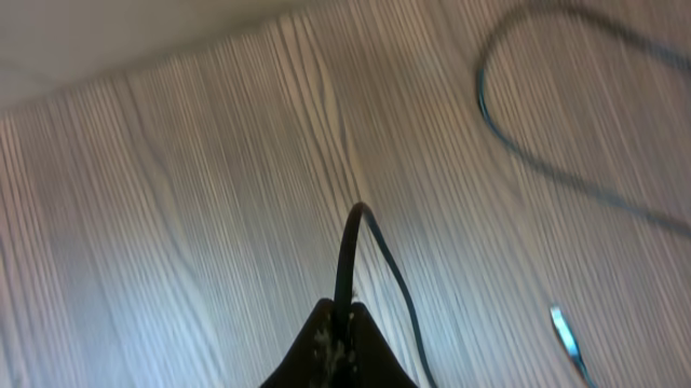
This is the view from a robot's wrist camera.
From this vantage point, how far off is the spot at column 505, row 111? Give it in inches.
approx. 11.7 in
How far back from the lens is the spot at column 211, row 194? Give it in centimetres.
approx. 31.0 cm
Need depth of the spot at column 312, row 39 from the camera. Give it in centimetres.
approx. 30.8 cm
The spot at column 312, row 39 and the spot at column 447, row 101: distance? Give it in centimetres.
approx. 13.0 cm
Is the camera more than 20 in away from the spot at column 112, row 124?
nope
